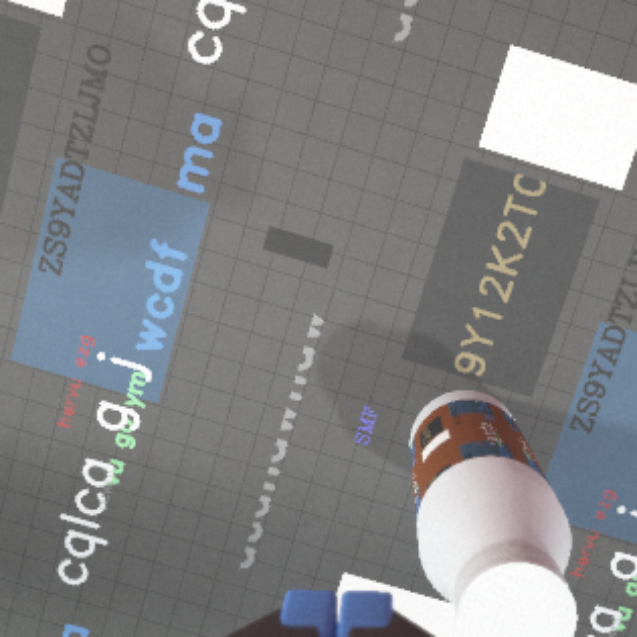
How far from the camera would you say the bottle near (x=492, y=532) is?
8.7 inches
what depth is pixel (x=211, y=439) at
13.8 inches
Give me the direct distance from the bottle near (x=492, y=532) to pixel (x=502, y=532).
0.1 inches
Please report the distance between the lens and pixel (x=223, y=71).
12.8 inches
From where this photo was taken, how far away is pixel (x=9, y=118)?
13.2 inches
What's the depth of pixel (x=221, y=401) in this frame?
13.7 inches
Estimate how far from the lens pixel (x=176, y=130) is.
13.0 inches
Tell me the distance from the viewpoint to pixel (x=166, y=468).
13.9 inches
